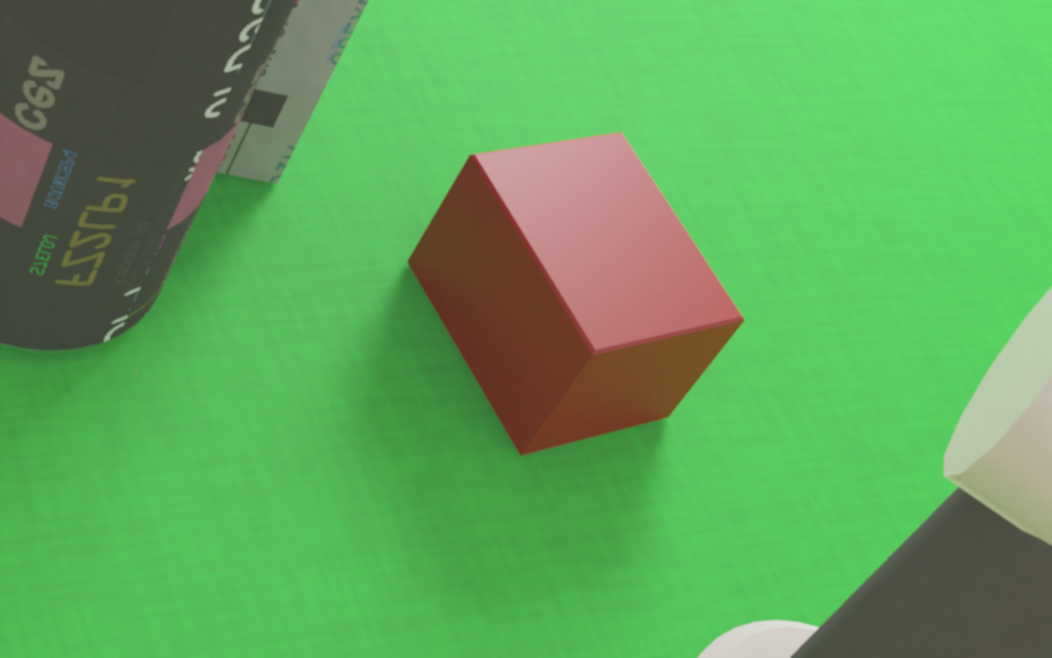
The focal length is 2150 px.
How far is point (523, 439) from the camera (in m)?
0.522
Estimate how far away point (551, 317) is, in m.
0.505
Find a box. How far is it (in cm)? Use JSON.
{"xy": [571, 289], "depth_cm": 50.4}
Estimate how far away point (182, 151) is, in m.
0.440
